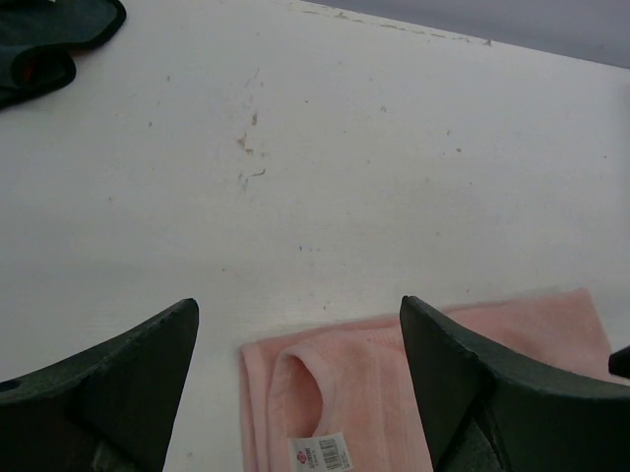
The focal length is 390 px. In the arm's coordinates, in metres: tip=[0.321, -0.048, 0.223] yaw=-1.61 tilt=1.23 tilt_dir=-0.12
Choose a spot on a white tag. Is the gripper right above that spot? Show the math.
White tag: pixel (322, 452)
Where the gripper would land: (257, 352)
Offset right in the picture ≈ 0.053 m
Offset up in the picture ≈ -0.078 m
Picture right, in the arm's axes = (cos(yaw), sin(yaw)) = (cos(-1.61), sin(-1.61)) = (-0.039, -0.999)
Picture up, in the arm's axes = (-sin(yaw), cos(yaw)) = (0.999, -0.039)
Move = offset right * picture right + offset up * picture up = 0.053 * (-0.039, -0.999) + (-0.078) * (0.999, -0.039) = (-0.080, -0.050) m
New position = tip + move = (0.321, -0.048) + (-0.080, -0.050) = (0.241, -0.098) m
Length of the move = sqrt((-0.080)^2 + (-0.050)^2) = 0.094 m
Lined up (within 0.02 m)? 0.094 >= 0.02, so no
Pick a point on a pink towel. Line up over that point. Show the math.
Pink towel: pixel (333, 379)
Where the gripper would land: (257, 352)
Offset right in the picture ≈ 0.057 m
Offset up in the picture ≈ -0.023 m
Picture right, in the arm's axes = (cos(yaw), sin(yaw)) = (cos(-1.61), sin(-1.61)) = (-0.039, -0.999)
Picture up, in the arm's axes = (-sin(yaw), cos(yaw)) = (0.999, -0.039)
Move = offset right * picture right + offset up * picture up = 0.057 * (-0.039, -0.999) + (-0.023) * (0.999, -0.039) = (-0.025, -0.056) m
New position = tip + move = (0.321, -0.048) + (-0.025, -0.056) = (0.296, -0.104) m
Length of the move = sqrt((-0.025)^2 + (-0.056)^2) = 0.061 m
Lined up before moving (within 0.02 m)? 0.061 >= 0.02, so no
